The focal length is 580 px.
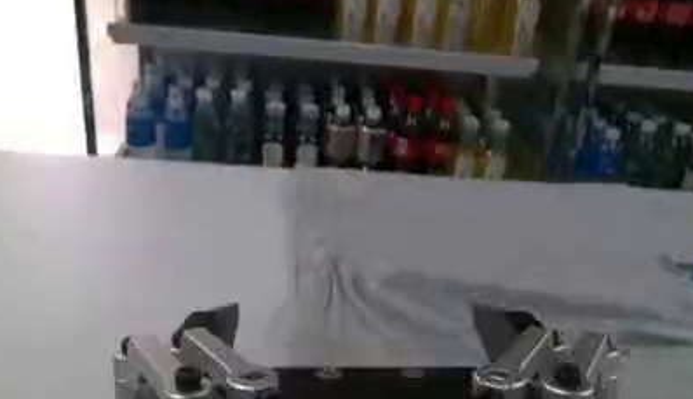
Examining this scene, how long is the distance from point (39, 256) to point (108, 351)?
9.5 cm

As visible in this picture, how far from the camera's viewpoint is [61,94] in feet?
6.012

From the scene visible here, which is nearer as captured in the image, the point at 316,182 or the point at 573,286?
the point at 573,286

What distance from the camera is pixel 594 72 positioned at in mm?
1115

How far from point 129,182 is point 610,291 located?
13.42 inches

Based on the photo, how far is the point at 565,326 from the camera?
334 millimetres

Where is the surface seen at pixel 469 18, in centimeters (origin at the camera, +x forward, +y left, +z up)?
(118.1, -25.3, 37.5)

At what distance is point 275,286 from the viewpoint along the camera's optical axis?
33.6 centimetres

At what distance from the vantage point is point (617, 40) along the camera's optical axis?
125.2cm

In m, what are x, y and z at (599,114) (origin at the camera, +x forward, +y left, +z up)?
(1.432, -0.625, 0.212)

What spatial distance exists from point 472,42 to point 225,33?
1.691ft

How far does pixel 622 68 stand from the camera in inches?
48.23

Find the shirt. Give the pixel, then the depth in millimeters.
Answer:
[551, 291], 364 millimeters

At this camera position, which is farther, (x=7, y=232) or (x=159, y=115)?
(x=159, y=115)

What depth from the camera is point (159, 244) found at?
0.359 metres

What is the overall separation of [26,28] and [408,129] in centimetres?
127.9

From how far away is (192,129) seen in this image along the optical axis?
1.236 m

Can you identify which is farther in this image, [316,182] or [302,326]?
[316,182]
